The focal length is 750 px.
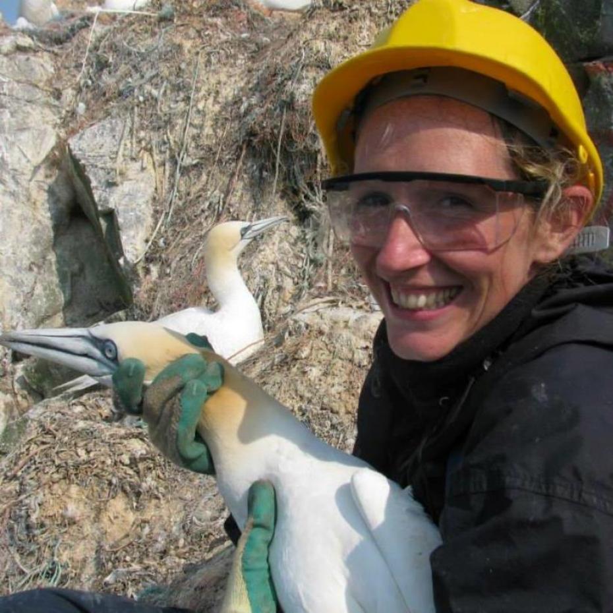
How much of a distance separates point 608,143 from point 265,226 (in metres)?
3.04

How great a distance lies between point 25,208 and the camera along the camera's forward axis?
7941 millimetres

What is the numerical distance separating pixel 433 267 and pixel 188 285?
5.14 metres

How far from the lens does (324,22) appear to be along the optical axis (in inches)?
244

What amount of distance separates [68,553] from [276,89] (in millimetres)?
4227

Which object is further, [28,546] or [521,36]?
[28,546]

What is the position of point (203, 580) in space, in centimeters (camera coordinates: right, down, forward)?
(-32, 86, 237)

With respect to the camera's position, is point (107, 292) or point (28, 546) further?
point (107, 292)

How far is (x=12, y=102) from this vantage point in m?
8.14

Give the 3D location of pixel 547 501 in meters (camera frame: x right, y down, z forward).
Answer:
(0.31, 0.25, 0.98)

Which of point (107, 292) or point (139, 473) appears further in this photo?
point (107, 292)

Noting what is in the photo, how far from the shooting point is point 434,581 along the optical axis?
109 cm

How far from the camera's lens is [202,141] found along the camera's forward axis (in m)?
6.79

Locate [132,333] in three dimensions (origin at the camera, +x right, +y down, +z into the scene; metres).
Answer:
(-0.41, 0.06, 1.79)

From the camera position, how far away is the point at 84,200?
7.74 metres

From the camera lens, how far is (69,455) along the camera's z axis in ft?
11.5

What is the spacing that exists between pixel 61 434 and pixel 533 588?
3.12 meters

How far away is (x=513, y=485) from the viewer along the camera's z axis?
1013 millimetres

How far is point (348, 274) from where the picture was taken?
192 inches

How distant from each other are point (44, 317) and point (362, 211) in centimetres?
711

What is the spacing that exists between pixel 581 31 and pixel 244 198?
3738 mm

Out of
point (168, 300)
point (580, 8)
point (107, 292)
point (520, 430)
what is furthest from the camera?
point (107, 292)

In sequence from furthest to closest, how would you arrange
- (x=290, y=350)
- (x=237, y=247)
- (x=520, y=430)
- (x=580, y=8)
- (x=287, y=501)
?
(x=237, y=247) > (x=290, y=350) > (x=580, y=8) > (x=287, y=501) > (x=520, y=430)
